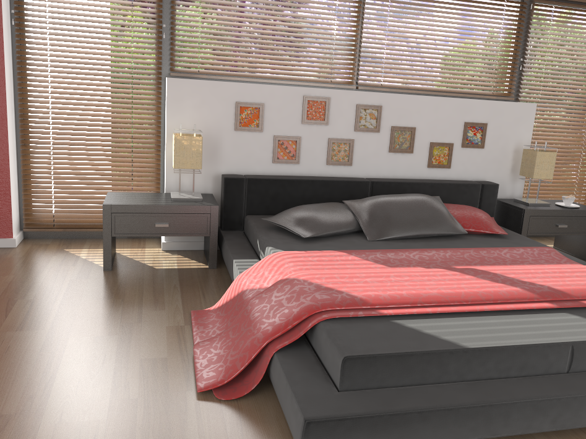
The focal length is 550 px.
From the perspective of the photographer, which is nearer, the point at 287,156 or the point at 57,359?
the point at 57,359

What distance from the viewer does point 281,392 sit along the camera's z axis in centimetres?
194

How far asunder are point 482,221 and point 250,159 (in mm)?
1661

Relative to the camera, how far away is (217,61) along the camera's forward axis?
4000 millimetres

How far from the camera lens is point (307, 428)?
169 cm

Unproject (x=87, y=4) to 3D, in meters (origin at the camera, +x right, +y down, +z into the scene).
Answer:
(-1.38, -1.45, 3.70)

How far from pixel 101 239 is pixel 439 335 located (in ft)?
9.32

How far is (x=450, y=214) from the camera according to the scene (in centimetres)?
368

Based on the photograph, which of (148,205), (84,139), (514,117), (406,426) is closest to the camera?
(406,426)

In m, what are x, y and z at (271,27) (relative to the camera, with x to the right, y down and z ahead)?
(-0.16, -1.41, 4.02)

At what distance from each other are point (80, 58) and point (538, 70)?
365cm

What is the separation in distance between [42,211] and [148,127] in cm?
96

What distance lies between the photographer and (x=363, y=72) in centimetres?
433

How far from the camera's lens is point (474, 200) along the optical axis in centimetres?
424

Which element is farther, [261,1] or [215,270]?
[261,1]

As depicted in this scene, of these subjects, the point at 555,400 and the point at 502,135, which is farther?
the point at 502,135

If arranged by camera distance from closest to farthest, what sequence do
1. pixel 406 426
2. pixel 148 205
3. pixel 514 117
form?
pixel 406 426 → pixel 148 205 → pixel 514 117

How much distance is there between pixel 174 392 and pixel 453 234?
2.10 m

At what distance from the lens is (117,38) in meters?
3.81

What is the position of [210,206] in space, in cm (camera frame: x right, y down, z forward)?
(-53, -8, 349)

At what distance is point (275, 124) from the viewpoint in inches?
154

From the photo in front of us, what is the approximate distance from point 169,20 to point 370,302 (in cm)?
267

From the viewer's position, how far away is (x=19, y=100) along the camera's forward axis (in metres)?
3.75
